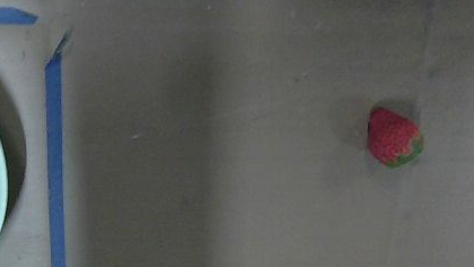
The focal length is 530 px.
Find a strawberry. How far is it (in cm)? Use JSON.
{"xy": [395, 137], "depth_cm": 33.3}
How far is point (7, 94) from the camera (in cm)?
32.8
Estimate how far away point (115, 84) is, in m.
0.332
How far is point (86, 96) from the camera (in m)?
0.333
